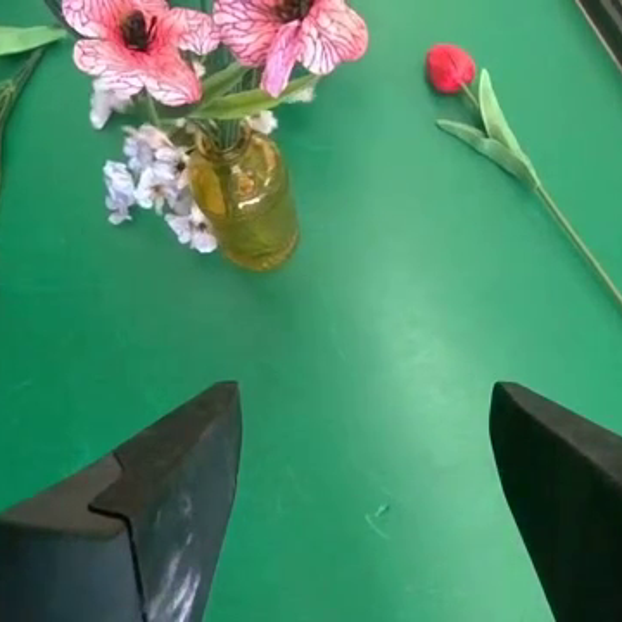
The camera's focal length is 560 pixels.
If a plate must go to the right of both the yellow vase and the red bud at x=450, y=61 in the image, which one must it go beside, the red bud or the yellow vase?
the red bud
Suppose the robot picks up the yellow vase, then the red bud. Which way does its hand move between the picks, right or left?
right
